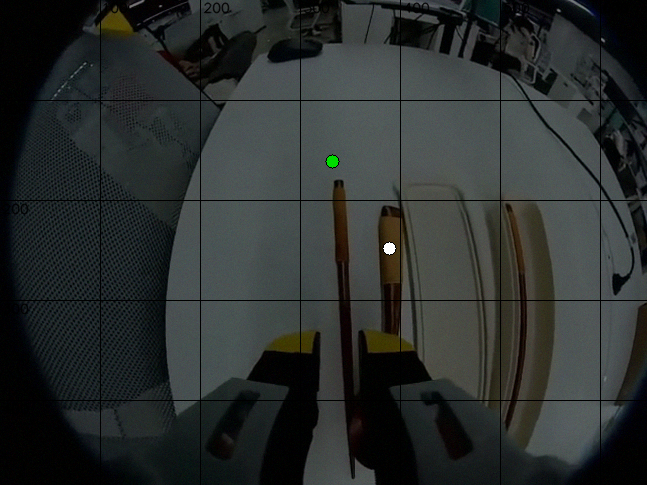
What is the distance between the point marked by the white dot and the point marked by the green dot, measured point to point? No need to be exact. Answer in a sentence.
The Euclidean distance from the point marked by the white dot to the point marked by the green dot measures 0.09 m.
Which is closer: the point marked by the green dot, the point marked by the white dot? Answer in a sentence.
Weighing the point marked by the green dot against the point marked by the white dot for camera distance, the nearer is the point marked by the white dot.
